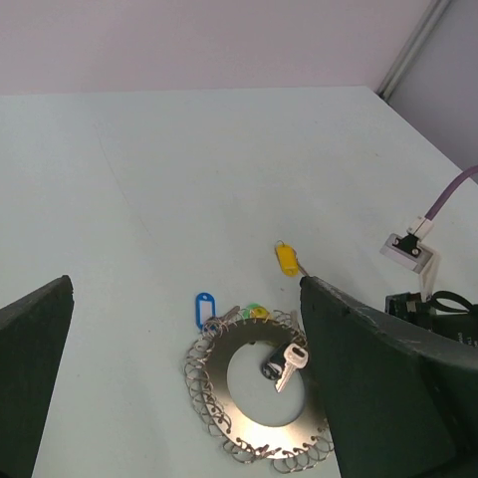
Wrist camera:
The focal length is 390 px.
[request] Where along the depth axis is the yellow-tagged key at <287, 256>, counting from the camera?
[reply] About 19.9 inches.
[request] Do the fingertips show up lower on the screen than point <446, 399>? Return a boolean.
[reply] False.
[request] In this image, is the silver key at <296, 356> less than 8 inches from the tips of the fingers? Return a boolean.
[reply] False
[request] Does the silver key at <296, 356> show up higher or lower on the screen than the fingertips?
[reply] Lower.
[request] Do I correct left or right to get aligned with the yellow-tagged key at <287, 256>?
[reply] Right.
